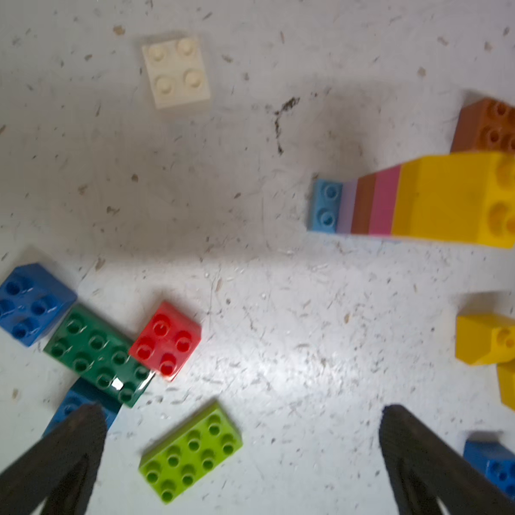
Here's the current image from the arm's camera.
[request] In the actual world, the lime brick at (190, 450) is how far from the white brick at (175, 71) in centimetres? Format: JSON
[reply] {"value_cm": 21.3}
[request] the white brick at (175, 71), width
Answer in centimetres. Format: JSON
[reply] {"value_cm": 3.2}
